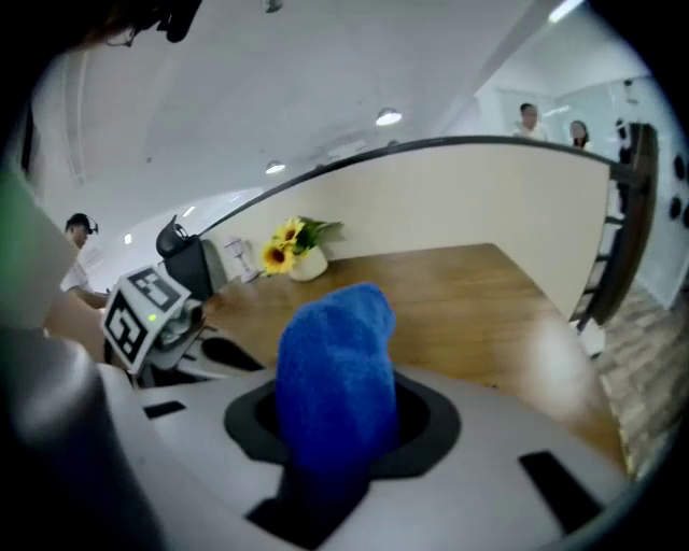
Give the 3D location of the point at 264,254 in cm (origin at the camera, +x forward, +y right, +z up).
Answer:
(38.9, -21.1, 5.8)

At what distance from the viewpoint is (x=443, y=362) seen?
0.541 ft

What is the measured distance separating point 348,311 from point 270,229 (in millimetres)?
566

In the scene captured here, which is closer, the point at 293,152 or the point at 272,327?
the point at 272,327

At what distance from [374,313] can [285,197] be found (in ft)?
1.665

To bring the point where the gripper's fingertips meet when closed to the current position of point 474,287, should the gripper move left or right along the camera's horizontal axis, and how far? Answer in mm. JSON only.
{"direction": "right", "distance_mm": 237}

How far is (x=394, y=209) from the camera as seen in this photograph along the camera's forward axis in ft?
1.316

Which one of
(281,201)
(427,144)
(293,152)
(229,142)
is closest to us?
(427,144)

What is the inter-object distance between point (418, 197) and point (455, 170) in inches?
4.60

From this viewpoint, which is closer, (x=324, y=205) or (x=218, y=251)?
(x=324, y=205)

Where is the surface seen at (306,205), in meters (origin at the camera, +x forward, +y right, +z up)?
(0.463, -0.122, 0.219)

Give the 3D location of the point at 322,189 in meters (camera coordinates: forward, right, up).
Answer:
(0.428, -0.068, 0.248)

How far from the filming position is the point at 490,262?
29.1cm

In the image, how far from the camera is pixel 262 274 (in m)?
0.622

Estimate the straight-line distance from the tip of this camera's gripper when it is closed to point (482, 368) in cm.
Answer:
17.4

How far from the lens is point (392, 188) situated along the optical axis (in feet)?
1.236

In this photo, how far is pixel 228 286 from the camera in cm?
62.7

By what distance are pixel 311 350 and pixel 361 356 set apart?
0.024 meters

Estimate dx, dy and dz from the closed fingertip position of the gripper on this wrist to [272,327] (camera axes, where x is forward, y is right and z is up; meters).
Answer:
(0.204, -0.145, -0.052)

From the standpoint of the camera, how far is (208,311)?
473 mm

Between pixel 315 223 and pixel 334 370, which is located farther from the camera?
pixel 315 223

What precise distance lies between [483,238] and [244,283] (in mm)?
832

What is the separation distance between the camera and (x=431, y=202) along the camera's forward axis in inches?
14.36

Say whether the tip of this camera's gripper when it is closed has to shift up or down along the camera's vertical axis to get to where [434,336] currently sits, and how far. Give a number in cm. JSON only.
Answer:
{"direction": "down", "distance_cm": 2.9}

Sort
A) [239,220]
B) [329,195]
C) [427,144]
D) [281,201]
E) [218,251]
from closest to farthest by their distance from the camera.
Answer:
[427,144], [329,195], [281,201], [239,220], [218,251]

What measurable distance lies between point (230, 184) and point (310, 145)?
2.678 metres

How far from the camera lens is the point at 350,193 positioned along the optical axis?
16.24 inches
